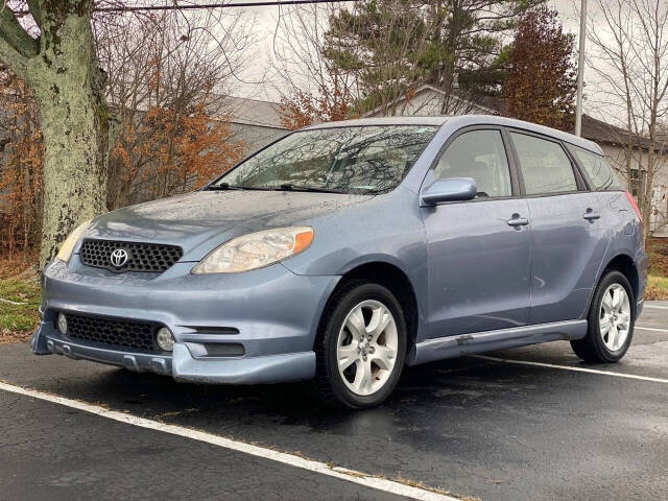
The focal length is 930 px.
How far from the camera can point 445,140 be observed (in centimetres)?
606

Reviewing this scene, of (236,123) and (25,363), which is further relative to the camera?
(236,123)

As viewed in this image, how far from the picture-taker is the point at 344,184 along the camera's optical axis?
581 centimetres

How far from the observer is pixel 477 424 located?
17.0 ft

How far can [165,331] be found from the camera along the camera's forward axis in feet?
16.1

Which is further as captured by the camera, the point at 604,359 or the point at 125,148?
the point at 125,148

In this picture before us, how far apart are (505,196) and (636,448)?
2.13 meters

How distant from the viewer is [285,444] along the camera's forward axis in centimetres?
458

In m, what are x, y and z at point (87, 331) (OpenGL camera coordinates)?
(-1.40, -0.46, -5.26)

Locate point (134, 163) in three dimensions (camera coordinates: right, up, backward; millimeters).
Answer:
(-4117, 1795, -19141)

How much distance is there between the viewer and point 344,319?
203 inches

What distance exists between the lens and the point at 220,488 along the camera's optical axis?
12.6 ft

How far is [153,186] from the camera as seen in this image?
19.6m

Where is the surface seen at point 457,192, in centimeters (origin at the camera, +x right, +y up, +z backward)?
(75, 35, -560)

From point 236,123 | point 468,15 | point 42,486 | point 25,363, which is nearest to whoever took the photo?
point 42,486

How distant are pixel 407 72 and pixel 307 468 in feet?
54.7

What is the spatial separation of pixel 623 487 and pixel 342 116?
1574 centimetres

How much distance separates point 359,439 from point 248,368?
2.22 ft

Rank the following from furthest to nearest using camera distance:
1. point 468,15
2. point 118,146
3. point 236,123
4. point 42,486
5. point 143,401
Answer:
point 468,15 → point 236,123 → point 118,146 → point 143,401 → point 42,486

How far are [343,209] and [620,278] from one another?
308cm

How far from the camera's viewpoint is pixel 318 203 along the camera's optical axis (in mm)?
5422

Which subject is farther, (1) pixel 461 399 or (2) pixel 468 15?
(2) pixel 468 15

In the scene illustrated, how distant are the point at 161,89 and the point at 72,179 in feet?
29.3
